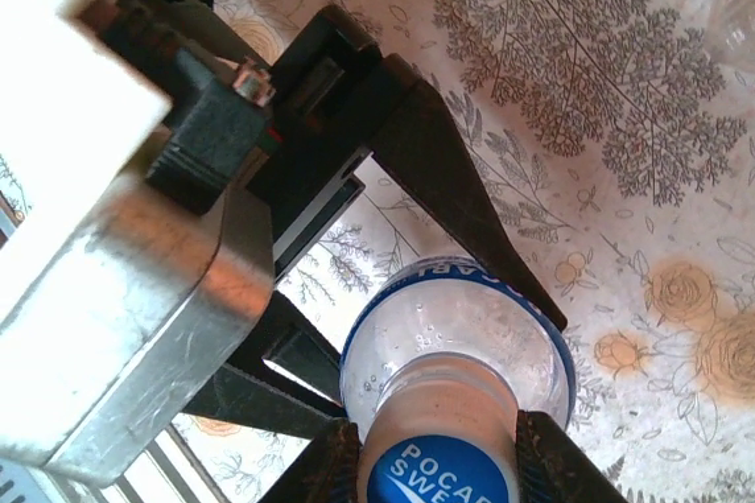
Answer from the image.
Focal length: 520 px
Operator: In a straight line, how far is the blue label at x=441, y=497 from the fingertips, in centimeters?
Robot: 1.0 cm.
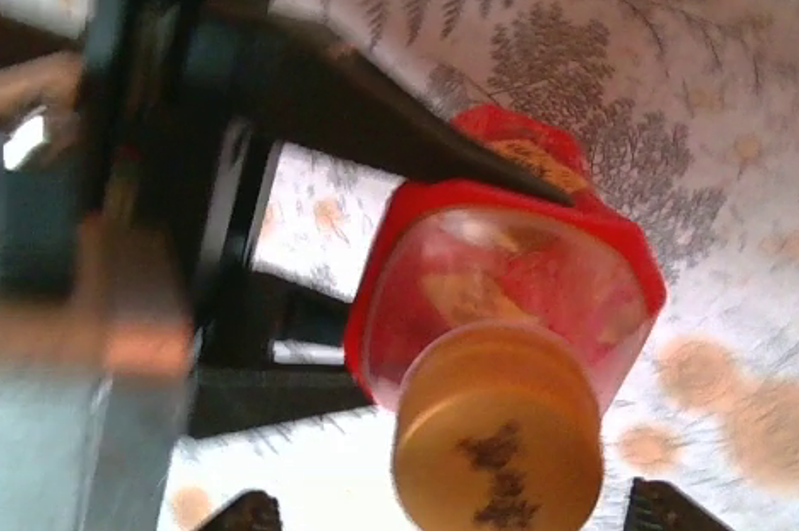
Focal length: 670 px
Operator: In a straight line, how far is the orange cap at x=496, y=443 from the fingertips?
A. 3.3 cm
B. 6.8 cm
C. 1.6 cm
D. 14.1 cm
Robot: C
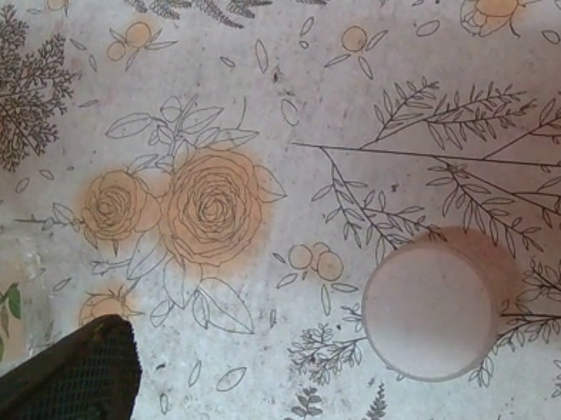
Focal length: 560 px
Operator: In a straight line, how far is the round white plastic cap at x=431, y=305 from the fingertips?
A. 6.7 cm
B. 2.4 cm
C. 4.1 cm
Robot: A
